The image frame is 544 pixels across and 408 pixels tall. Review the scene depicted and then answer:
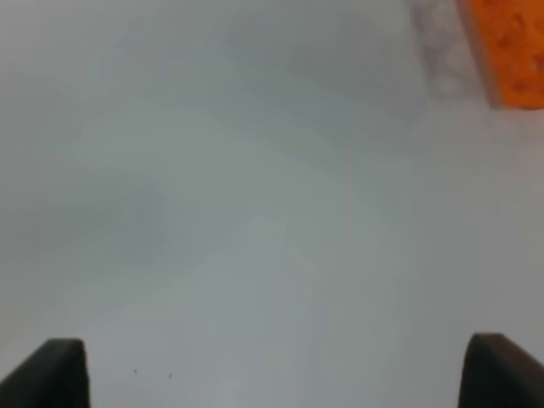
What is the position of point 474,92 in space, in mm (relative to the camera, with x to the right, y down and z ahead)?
(121, -67, 459)

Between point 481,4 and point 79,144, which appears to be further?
point 481,4

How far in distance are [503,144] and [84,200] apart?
0.237 m

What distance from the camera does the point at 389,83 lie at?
0.458 meters

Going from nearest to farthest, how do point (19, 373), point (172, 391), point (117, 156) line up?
point (19, 373), point (172, 391), point (117, 156)

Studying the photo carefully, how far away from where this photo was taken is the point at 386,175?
424mm

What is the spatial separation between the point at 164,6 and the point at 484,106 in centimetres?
20.6

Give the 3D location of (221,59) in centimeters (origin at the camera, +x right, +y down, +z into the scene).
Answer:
(-3.1, -8.7, 46.0)

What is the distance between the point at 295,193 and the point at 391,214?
0.053 m

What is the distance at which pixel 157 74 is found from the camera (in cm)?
45.0

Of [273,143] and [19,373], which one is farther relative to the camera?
[273,143]

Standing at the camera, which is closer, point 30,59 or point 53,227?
point 53,227

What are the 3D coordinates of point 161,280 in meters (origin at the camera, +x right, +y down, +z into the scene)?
(-0.056, 0.039, 0.382)

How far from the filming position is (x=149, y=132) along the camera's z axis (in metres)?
0.428

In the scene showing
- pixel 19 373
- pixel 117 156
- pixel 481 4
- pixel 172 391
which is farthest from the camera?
pixel 481 4

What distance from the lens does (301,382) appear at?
14.14 inches

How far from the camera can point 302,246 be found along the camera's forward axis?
0.397 metres

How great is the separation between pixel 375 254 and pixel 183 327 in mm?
106

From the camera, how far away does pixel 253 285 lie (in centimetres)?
38.3

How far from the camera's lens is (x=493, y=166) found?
0.432 meters

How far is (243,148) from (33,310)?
142 millimetres

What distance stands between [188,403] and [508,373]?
0.821 ft

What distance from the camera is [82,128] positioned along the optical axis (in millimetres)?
427
